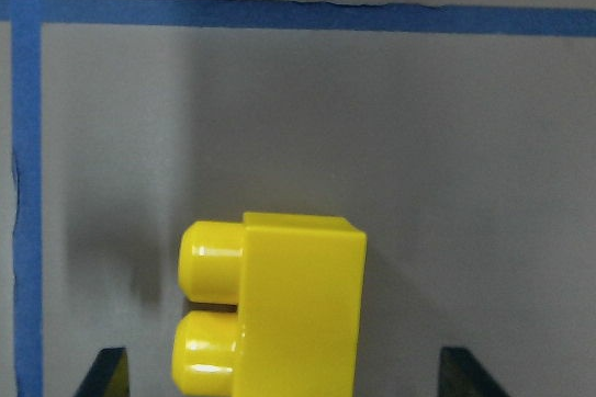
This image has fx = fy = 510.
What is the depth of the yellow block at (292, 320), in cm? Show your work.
Physical size ≈ 5.7 cm
Edges: (187, 314), (359, 325)
Size in the image = √((359 − 187)² + (325 − 314)²) = 172 px
Depth = focal length × physical size / size in the image = 510 × 5.7 / 172 = 16.9 cm
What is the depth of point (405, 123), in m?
0.185
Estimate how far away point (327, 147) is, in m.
0.185
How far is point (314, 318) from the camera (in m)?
0.159
